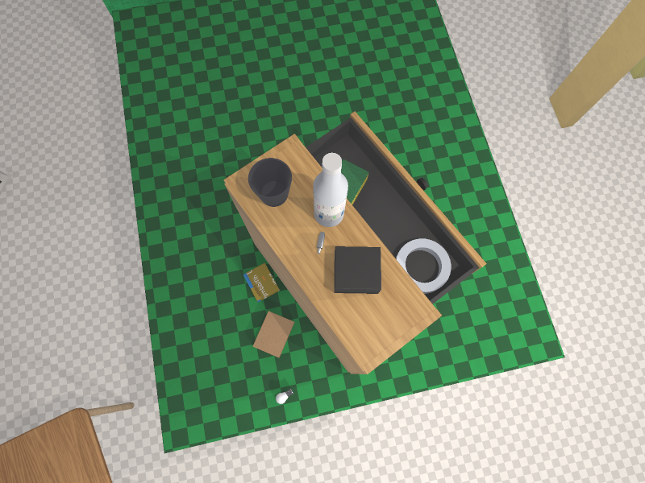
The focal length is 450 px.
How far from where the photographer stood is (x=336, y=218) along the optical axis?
2.832 ft

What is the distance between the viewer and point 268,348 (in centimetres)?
125.6

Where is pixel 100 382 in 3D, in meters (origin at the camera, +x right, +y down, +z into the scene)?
(-1.022, 0.651, 2.092)

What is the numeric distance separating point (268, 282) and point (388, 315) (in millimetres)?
527

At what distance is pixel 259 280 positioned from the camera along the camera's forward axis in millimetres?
1304

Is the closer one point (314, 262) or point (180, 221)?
point (314, 262)

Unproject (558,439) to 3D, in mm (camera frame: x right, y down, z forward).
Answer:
(1057, 891, 2038)

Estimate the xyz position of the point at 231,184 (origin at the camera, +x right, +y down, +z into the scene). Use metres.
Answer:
(-0.185, -0.116, 0.928)

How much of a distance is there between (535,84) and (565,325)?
52.64 inches

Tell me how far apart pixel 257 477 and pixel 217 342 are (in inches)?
40.50

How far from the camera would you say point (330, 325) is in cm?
85.0

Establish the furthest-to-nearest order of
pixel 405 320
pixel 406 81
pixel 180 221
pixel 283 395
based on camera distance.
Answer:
pixel 406 81, pixel 180 221, pixel 283 395, pixel 405 320

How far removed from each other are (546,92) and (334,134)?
2043mm

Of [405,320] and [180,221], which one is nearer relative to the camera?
[405,320]

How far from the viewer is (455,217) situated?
139.0 centimetres

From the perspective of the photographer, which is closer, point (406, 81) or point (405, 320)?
point (405, 320)

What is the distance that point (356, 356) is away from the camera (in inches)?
32.88

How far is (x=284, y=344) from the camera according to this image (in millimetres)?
1260

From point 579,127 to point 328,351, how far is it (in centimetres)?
205.5

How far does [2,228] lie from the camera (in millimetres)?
2295

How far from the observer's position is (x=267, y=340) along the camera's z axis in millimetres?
1263

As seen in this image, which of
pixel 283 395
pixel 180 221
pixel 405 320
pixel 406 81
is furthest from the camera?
pixel 406 81

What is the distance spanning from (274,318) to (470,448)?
129.9 cm
